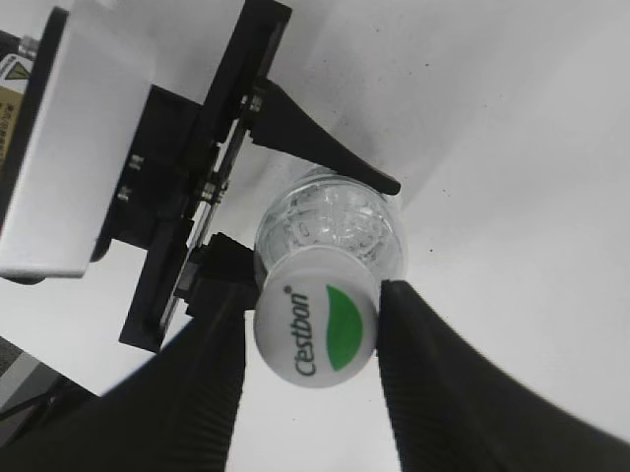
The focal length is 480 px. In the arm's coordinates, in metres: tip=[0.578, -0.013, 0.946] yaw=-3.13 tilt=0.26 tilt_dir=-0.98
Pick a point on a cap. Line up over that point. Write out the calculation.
Cap: pixel (317, 330)
Where the gripper would land: (312, 319)
Error right in the image: about 0.002 m
Error up in the image: about 0.001 m
Image right, in the arm's axes = (cos(yaw), sin(yaw)) = (cos(-3.13), sin(-3.13)) = (-1.000, -0.012)
Image up, in the arm's axes = (-sin(yaw), cos(yaw)) = (0.012, -1.000)
Move = error right * image right + error up * image up = 0.002 * (-1.000, -0.012) + 0.001 * (0.012, -1.000) = (-0.002, -0.001) m
New position = tip + move = (0.578, -0.013) + (-0.002, -0.001) = (0.576, -0.014) m
Length of the move = sqrt((-0.002)^2 + (-0.001)^2) = 0.002 m
Already lined up (within 0.02 m)? 0.002 < 0.02, so yes
